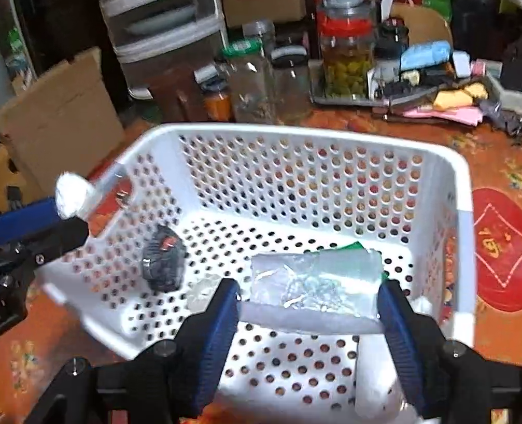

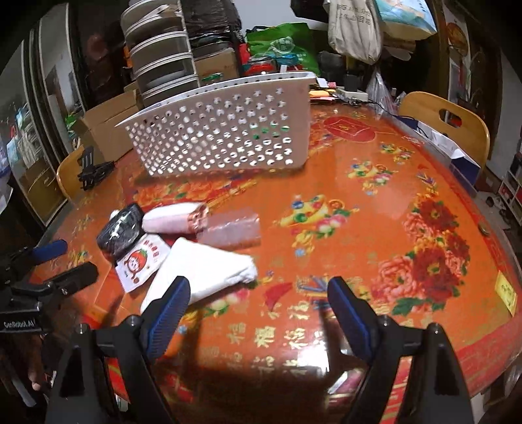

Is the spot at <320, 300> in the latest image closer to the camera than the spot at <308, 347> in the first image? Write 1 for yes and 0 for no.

1

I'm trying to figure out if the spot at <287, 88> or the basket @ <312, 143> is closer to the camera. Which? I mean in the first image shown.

The basket @ <312, 143>

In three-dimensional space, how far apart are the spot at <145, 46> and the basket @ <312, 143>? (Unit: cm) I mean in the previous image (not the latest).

Around 43.4 centimeters

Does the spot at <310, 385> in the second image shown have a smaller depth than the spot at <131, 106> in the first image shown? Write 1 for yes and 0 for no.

1

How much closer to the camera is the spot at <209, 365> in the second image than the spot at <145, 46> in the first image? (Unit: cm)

39.2 centimeters

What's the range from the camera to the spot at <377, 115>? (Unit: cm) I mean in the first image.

Around 47.2 centimeters

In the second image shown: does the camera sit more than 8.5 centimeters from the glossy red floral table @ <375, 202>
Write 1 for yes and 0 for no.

1

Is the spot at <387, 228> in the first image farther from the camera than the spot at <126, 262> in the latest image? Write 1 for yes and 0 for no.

1

